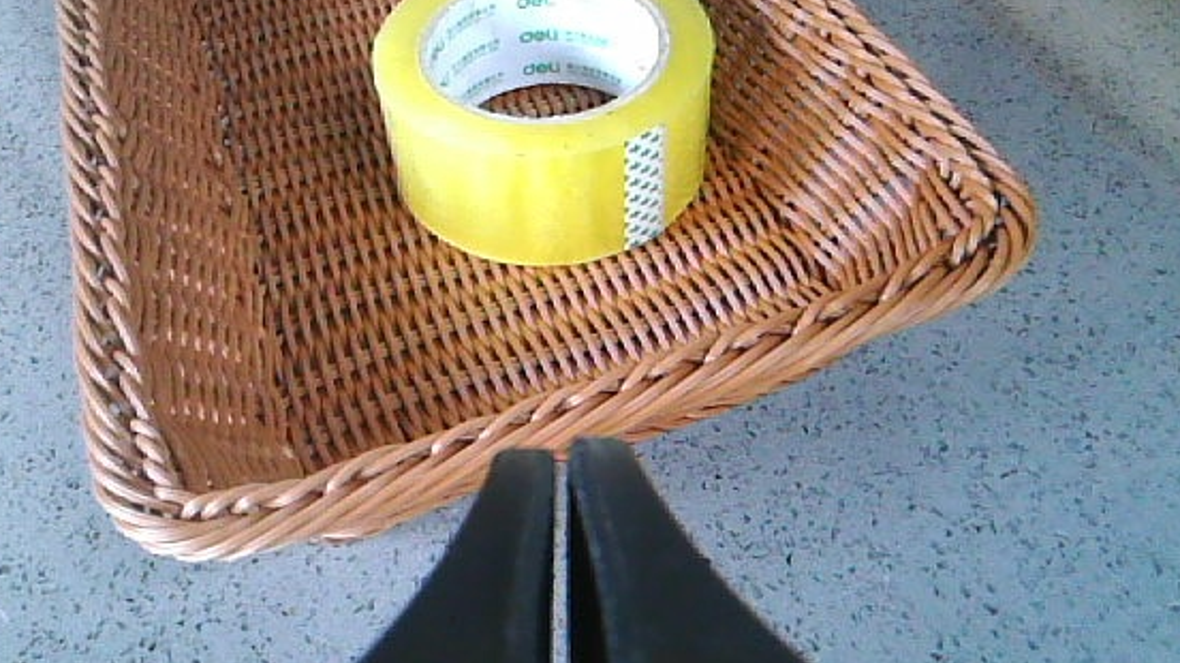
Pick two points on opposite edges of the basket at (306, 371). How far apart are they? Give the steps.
Real size ≈ 24.0 cm
Opposite edges: (72, 220), (881, 38)
Size in pixels = √((881 - 72)² + (220 - 38)²) = 829 px
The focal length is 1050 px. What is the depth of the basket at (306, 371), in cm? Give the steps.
Depth = focal length × real size / size in pixels = 1050 × 24.0 / 829 = 30.4 cm
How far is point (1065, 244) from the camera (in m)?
0.351
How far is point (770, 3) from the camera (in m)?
0.362
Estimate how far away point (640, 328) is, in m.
0.322
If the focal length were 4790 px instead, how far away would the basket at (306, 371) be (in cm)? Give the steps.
Depth = focal length × real size / size in pixels = 4790 × 24.0 / 829 = 138.7 cm
